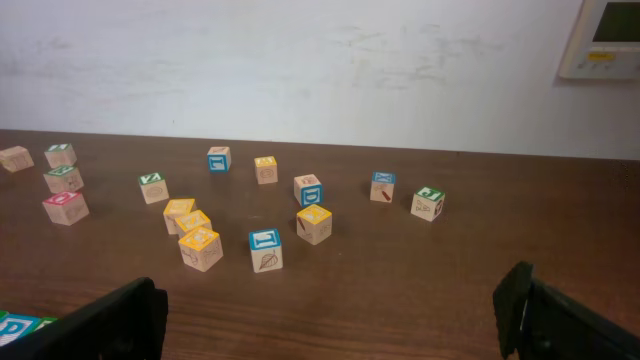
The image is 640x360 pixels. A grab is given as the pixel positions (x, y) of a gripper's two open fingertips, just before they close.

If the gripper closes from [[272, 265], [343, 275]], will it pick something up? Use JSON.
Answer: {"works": false, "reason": "finger_hits_object"}

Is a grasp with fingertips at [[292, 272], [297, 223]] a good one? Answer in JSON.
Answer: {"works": false, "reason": "slips"}

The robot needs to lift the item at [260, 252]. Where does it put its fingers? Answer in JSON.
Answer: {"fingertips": [[241, 261], [290, 252]]}

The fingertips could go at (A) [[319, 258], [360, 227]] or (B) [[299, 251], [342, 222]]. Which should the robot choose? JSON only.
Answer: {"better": "B", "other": "misses"}

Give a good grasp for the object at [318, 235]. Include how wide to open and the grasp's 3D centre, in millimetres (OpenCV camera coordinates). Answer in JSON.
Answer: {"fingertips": [[290, 222], [342, 237]], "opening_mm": 67, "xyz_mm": [-2, 60, 383]}

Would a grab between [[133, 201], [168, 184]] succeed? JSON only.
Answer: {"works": true}

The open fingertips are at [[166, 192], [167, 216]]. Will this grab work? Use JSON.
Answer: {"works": false, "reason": "finger_hits_object"}

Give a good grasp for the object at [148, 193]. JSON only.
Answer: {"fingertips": [[135, 191], [176, 193]]}

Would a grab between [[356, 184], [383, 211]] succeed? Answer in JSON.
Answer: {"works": false, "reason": "slips"}

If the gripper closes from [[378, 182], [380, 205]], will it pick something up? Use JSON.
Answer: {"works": true}

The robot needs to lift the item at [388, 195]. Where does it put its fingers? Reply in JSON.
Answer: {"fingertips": [[355, 188], [409, 195]]}

